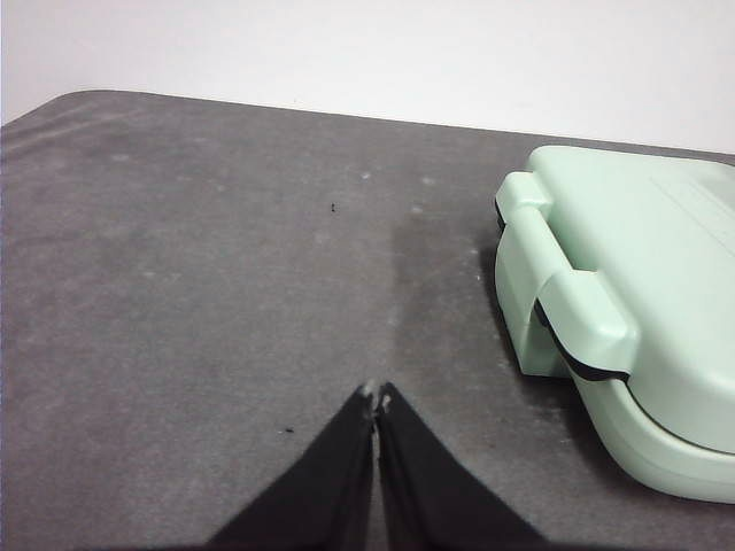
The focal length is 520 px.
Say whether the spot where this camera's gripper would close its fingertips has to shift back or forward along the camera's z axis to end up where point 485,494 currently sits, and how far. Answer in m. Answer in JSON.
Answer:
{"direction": "back", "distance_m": 0.047}

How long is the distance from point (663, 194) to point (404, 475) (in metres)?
0.31

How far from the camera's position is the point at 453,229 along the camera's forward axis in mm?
444

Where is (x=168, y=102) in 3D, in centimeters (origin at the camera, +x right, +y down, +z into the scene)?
(-25.9, -21.6, 65.2)

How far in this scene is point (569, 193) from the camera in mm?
312

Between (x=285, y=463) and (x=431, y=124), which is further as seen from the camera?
(x=431, y=124)

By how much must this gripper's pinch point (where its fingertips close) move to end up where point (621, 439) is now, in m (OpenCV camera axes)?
(0.102, 0.039, 0.096)

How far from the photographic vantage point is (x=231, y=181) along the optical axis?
1.567 feet

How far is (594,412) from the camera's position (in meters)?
0.24

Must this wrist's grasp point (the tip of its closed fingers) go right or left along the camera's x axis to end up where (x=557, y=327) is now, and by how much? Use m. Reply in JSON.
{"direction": "right", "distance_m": 0.081}

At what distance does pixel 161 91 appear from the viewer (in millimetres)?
672

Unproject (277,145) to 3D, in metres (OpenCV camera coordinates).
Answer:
(-0.107, -0.142, 0.565)

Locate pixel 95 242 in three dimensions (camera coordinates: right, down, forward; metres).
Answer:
(-0.198, -0.023, 0.371)

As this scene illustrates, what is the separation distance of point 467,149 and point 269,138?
0.748ft

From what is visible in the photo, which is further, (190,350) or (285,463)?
(190,350)

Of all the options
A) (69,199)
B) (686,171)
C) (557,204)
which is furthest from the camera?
(69,199)

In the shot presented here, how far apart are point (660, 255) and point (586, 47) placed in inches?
19.72

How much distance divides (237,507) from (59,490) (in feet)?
0.24

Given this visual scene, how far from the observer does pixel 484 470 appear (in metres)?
0.25

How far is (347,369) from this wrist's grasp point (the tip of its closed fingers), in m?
0.17

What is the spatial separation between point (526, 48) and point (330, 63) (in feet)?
0.81

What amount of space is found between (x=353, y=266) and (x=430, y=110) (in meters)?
0.39

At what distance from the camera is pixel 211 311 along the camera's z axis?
321 mm

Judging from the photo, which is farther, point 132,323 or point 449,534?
point 132,323

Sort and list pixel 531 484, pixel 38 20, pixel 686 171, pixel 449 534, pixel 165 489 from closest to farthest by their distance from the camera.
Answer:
pixel 449 534 < pixel 165 489 < pixel 531 484 < pixel 686 171 < pixel 38 20

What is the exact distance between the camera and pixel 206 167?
499 millimetres

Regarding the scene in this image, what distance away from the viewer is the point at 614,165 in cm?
35.9
